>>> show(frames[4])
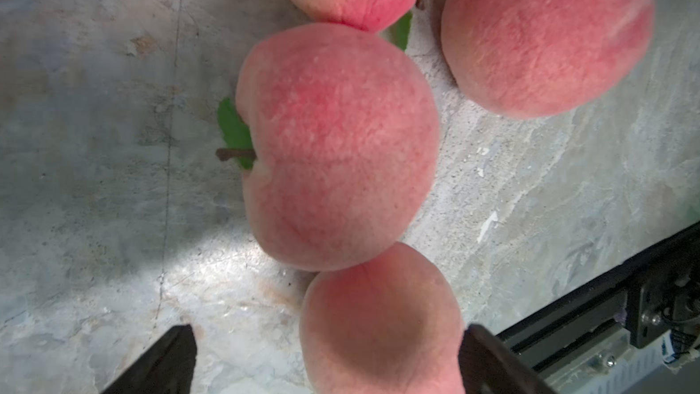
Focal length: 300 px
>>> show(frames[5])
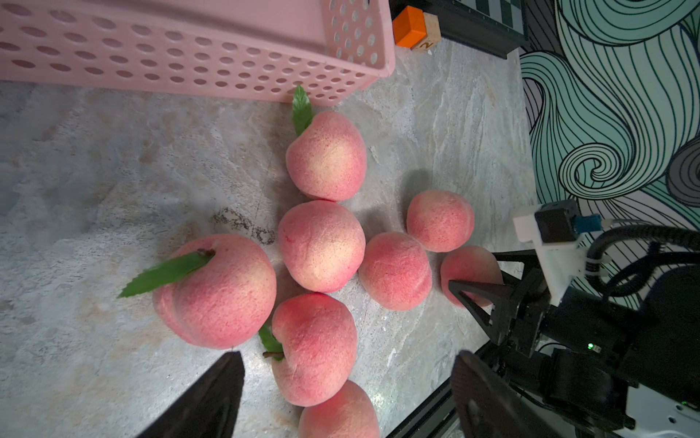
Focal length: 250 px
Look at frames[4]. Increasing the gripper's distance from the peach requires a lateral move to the left.
